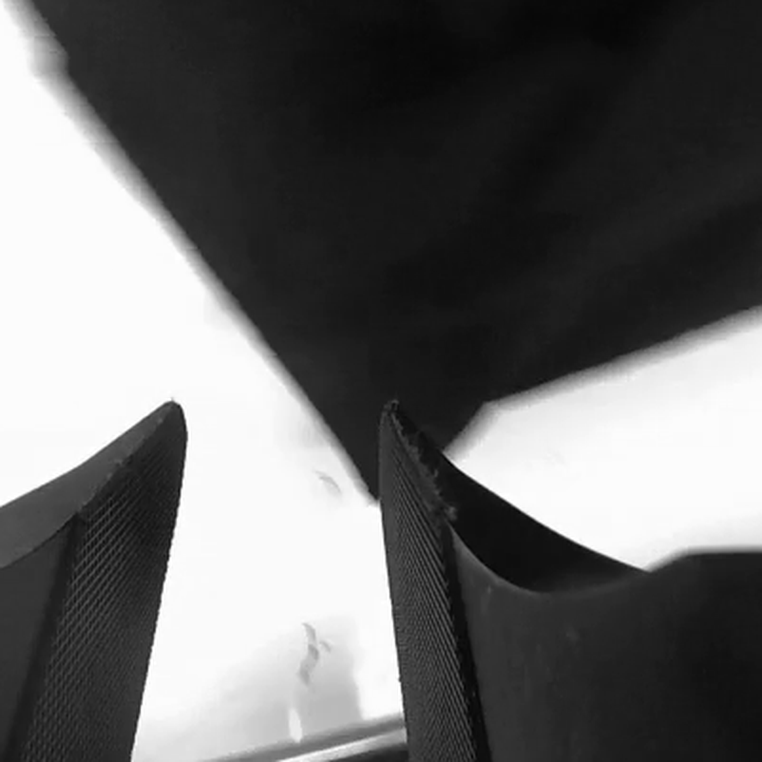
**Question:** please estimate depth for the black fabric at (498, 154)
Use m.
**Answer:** The depth is 0.180 meters.

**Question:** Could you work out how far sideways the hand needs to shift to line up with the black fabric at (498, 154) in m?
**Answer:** Roughly 0.052 meters right.

